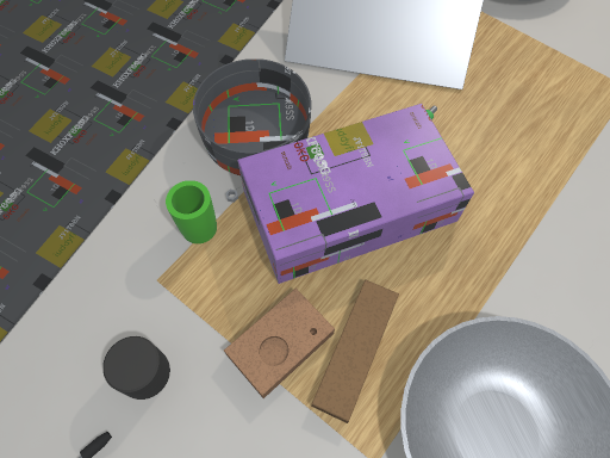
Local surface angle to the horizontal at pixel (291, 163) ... 0 deg
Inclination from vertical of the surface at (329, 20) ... 48 deg
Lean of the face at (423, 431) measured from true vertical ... 47 deg
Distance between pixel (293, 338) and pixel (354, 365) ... 48 millimeters
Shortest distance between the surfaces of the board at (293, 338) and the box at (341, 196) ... 13 millimeters
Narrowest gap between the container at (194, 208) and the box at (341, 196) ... 29 millimeters
